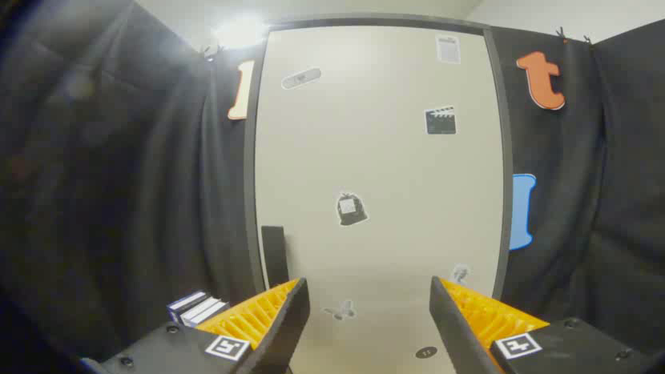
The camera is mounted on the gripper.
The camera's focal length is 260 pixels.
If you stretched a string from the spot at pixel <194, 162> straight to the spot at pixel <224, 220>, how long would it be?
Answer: Roughly 283 mm.
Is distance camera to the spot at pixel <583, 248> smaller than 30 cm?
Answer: no
